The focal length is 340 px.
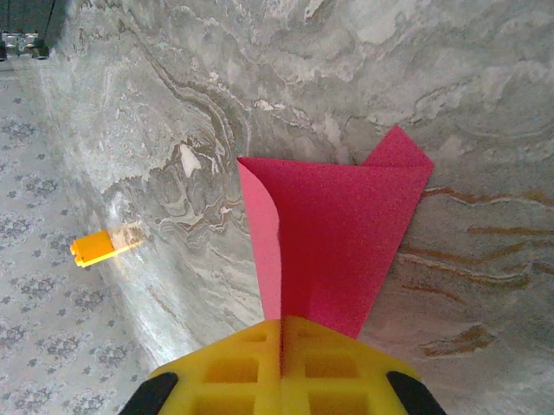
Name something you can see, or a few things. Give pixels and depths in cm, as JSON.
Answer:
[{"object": "paper", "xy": [338, 225], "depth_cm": 10.0}, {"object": "bench", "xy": [450, 95], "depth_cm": 7.5}]

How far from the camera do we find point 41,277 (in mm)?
591

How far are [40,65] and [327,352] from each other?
502 millimetres

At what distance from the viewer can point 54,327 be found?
0.587 metres

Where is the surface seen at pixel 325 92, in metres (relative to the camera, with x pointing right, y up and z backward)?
(0.014, 0.034, -0.101)

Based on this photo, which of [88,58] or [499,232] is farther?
[88,58]

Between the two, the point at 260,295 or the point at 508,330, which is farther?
the point at 260,295

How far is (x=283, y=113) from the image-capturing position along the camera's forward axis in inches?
4.62

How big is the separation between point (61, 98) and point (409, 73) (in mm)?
424

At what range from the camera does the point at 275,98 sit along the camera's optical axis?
118mm

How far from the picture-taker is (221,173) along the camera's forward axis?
0.163 meters

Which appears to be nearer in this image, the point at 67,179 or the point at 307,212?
the point at 307,212

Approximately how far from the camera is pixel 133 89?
213mm

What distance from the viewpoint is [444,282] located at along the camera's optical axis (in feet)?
0.300

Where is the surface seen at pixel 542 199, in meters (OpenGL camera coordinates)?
(0.054, 0.002, -0.068)

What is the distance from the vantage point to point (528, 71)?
0.063 m

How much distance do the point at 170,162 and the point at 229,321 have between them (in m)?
0.107

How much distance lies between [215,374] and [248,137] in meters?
0.092
